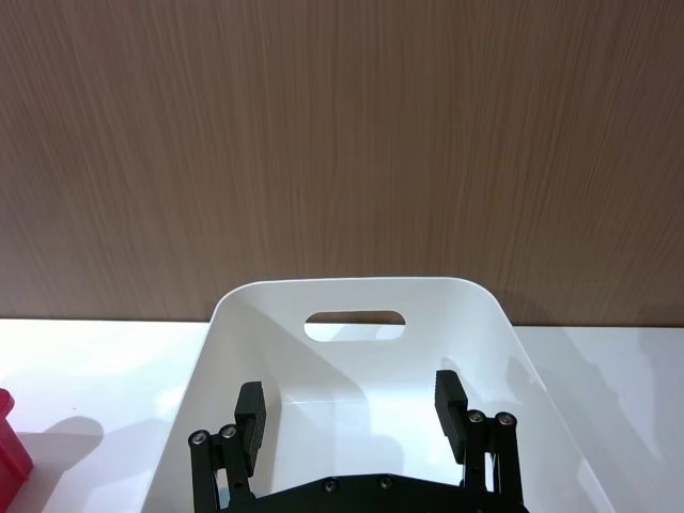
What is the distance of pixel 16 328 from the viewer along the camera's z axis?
1.465 ft

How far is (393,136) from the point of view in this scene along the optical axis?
329 millimetres

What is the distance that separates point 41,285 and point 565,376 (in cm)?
52.1

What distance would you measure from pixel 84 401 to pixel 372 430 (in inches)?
9.95

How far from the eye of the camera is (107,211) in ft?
1.252

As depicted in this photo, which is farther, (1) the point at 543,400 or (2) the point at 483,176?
(2) the point at 483,176

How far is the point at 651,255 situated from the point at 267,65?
0.367 m

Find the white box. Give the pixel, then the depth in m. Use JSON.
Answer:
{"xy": [353, 283], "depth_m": 0.309}

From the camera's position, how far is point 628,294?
39.9 centimetres

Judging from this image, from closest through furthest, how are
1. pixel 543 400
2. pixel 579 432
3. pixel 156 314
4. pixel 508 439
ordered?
1. pixel 508 439
2. pixel 543 400
3. pixel 579 432
4. pixel 156 314

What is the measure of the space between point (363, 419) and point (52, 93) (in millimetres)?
359

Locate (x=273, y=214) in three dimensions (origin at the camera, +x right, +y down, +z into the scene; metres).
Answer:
(-0.060, -0.038, 0.374)

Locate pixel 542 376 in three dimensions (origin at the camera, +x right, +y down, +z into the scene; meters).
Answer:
(0.179, 0.106, 0.370)

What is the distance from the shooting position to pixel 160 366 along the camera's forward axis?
400mm

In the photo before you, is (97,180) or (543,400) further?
(97,180)

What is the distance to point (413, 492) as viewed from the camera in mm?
107

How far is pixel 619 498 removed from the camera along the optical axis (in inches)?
11.24

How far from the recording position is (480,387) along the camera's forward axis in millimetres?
298
